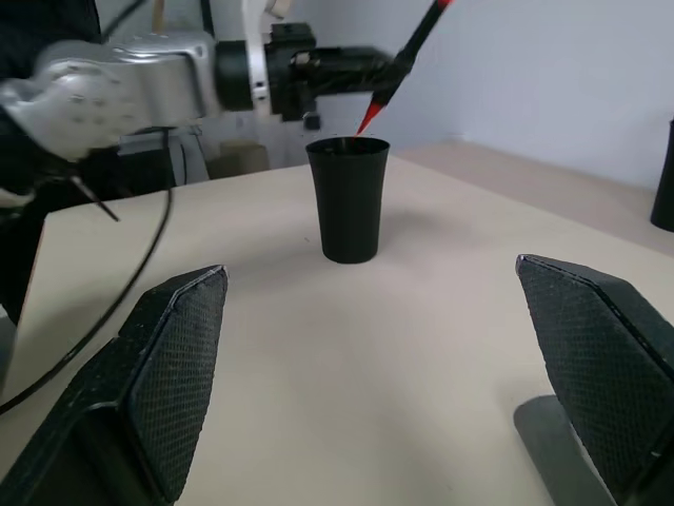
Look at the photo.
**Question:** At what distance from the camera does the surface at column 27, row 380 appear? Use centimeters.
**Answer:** 29.9cm

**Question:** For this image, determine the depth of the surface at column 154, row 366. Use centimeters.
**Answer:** 6.2cm

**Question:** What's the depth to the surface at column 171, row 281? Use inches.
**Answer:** 3.3in

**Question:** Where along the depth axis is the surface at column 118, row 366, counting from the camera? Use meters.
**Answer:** 0.060m

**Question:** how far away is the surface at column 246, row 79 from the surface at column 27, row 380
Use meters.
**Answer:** 0.269m

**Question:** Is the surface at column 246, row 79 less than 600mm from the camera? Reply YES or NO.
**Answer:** YES

